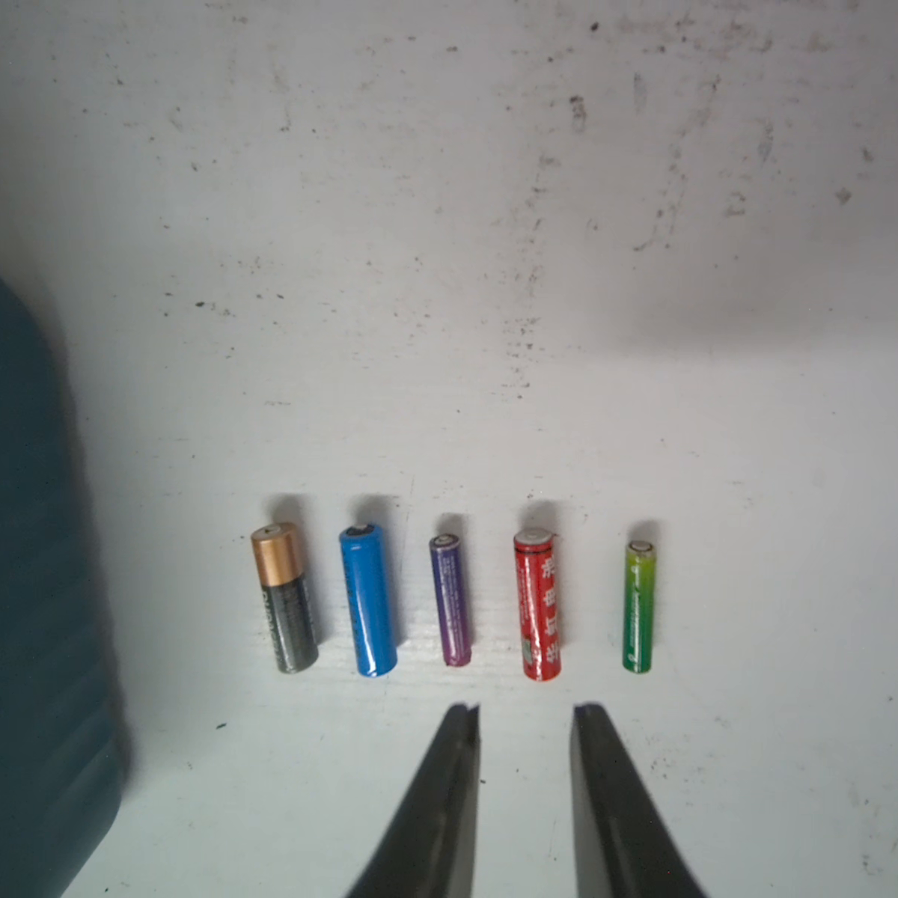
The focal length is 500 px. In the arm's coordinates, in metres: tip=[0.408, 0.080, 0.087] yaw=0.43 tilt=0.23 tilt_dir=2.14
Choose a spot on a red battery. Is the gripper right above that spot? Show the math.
Red battery: pixel (534, 540)
Spot straight below the gripper: (521, 564)
Gap right in the image ≈ 0.004 m
Gap up in the image ≈ 0.007 m
Image right, in the arm's axes = (cos(yaw), sin(yaw)) = (cos(0.43), sin(0.43)) = (0.909, 0.417)
Image up, in the arm's axes = (-sin(yaw), cos(yaw)) = (-0.417, 0.909)
Move = gap right × image right + gap up × image up = 0.004 × (0.909, 0.417) + 0.007 × (-0.417, 0.909) = (0.001, 0.008) m
Target = tip + move = (0.408, 0.080) + (0.001, 0.008) = (0.409, 0.088) m
Length of the move = √(0.001² + 0.008²) = 0.008 m
Lined up (within 0.02 m)? 0.008 < 0.02, so yes
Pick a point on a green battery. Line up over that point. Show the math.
Green battery: pixel (639, 550)
Spot straight below the gripper: (521, 564)
Gap right in the image ≈ 0.038 m
Gap up in the image ≈ 0.002 m
Image right, in the arm's axes = (cos(yaw), sin(yaw)) = (cos(0.43), sin(0.43)) = (0.909, 0.417)
Image up, in the arm's axes = (-sin(yaw), cos(yaw)) = (-0.417, 0.909)
Move = gap right × image right + gap up × image up = 0.038 × (0.909, 0.417) + 0.002 × (-0.417, 0.909) = (0.034, 0.018) m
Target = tip + move = (0.408, 0.080) + (0.034, 0.018) = (0.442, 0.098) m
Length of the move = √(0.034² + 0.018²) = 0.038 m
Already lined up (within 0.02 m)? 0.038 ≥ 0.02, so no
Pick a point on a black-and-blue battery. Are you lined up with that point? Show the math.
Black-and-blue battery: pixel (364, 556)
Spot straight below the gripper: (521, 564)
Gap right in the image ≈ -0.051 m
Gap up in the image ≈ 0.001 m
Image right, in the arm's axes = (cos(yaw), sin(yaw)) = (cos(0.43), sin(0.43)) = (0.909, 0.417)
Image up, in the arm's axes = (-sin(yaw), cos(yaw)) = (-0.417, 0.909)
Move = gap right × image right + gap up × image up = -0.051 × (0.909, 0.417) + 0.001 × (-0.417, 0.909) = (-0.047, -0.020) m
Target = tip + move = (0.408, 0.080) + (-0.047, -0.020) = (0.361, 0.060) m
Length of the move = √((-0.047)² + (-0.020)²) = 0.051 m
Lined up (within 0.02 m)? 0.051 ≥ 0.02, so no
